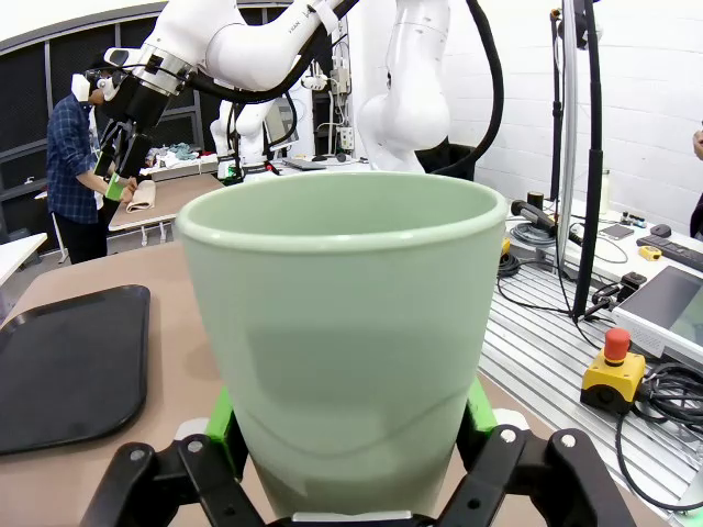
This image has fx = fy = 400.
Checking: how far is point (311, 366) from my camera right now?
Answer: 3.0 inches.
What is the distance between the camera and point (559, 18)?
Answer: 41.3 inches.
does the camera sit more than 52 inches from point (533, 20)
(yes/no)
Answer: Yes.
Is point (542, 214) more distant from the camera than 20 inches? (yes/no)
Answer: Yes.
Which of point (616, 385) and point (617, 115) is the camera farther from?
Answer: Point (617, 115).
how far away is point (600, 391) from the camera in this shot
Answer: 17.8 inches.
